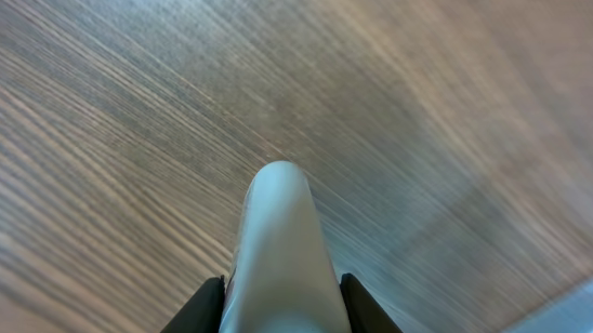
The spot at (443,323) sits 9.0 inches from the camera.
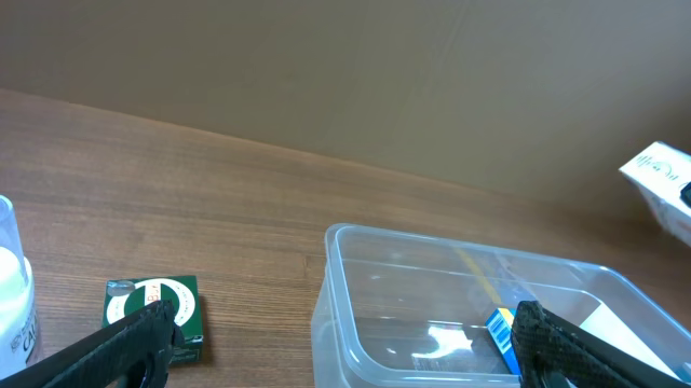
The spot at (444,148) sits 25.3 inches from the camera.
